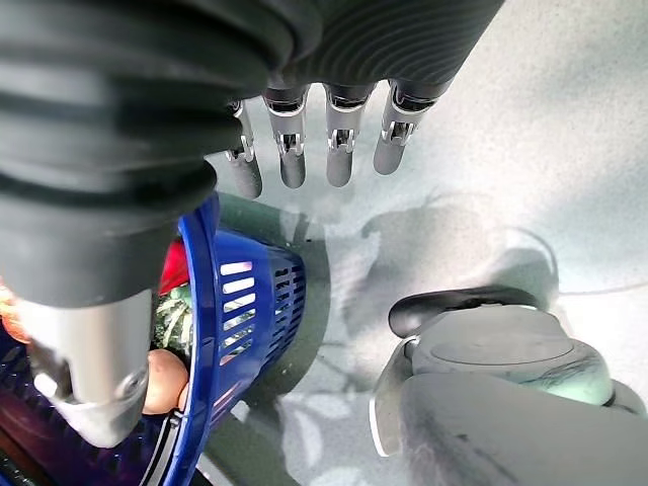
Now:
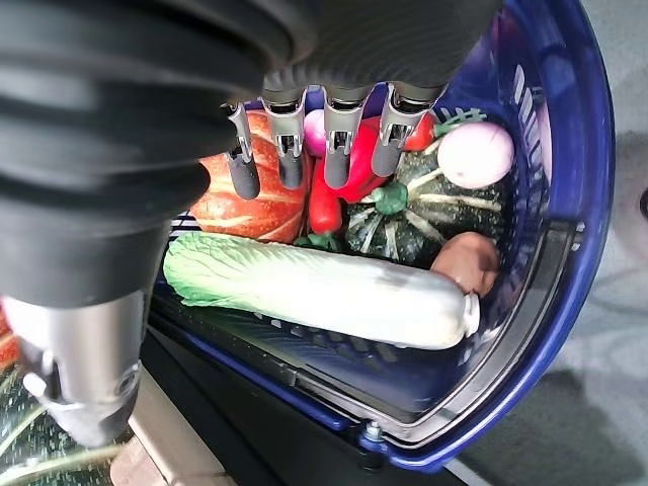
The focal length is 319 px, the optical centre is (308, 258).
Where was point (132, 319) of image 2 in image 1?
on the gripper
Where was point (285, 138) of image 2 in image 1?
on the gripper
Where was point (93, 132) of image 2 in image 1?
on the gripper
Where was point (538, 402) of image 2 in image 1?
hidden
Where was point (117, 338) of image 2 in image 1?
on the gripper
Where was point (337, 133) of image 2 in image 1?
on the gripper
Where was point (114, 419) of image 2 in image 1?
on the gripper
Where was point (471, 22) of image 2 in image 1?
on the gripper
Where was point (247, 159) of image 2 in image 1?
on the gripper
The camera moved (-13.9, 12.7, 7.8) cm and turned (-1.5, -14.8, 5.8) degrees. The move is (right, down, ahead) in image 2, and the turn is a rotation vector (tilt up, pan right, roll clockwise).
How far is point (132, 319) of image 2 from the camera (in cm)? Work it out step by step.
Same point in image 1: it moves with the camera, so can't triangulate
Depth by eye ≈ 7.0 cm
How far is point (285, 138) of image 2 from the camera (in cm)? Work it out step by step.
Same point in image 1: it moves with the camera, so can't triangulate
Depth by eye ≈ 15.5 cm
